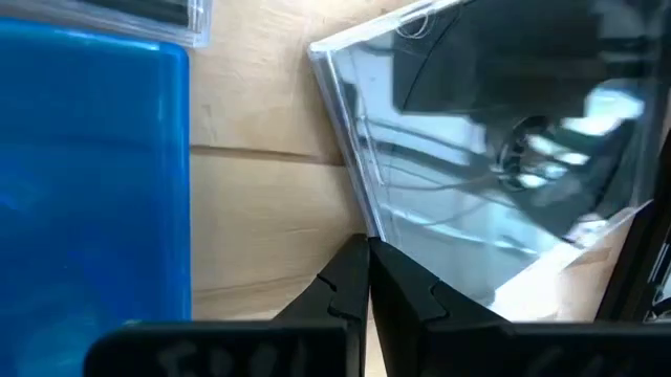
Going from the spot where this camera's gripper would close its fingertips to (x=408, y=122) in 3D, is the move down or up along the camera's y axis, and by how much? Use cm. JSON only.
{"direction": "up", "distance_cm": 4.0}

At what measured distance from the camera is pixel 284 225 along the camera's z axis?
8.7 centimetres

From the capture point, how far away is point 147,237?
7.1cm

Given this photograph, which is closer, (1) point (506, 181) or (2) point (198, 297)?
(2) point (198, 297)

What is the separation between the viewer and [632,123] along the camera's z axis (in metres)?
0.190

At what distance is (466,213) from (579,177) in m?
0.084

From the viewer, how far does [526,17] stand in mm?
120

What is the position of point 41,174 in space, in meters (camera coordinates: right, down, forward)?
(-0.054, -0.003, 0.061)

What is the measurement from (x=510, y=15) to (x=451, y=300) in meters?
0.103

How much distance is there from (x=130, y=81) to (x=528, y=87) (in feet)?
0.435

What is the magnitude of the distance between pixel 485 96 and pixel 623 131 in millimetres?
125

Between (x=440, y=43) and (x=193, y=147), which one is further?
(x=440, y=43)

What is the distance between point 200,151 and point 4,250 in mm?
38

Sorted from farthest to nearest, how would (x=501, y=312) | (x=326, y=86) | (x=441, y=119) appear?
(x=501, y=312) → (x=441, y=119) → (x=326, y=86)

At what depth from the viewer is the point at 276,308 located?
0.095 metres

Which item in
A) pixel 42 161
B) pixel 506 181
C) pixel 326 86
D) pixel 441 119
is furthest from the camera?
pixel 506 181

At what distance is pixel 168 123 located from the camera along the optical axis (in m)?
0.067

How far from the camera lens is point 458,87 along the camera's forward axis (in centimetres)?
11.0

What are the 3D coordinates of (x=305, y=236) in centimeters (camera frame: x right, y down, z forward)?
(-0.9, 1.2, 9.3)

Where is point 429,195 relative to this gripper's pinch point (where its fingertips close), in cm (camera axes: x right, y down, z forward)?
(2.1, -1.8, 0.8)

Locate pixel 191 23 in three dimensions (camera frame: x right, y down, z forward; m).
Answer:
(-0.029, -0.033, 0.066)

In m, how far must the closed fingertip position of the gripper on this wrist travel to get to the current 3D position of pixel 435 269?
0.036

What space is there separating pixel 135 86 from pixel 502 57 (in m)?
0.113

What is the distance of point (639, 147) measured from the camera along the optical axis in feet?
0.662

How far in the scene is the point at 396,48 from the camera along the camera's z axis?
3.66 inches

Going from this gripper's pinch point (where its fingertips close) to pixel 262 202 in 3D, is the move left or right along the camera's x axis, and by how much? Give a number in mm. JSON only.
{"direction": "left", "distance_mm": 28}

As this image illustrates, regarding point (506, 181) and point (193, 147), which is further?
point (506, 181)
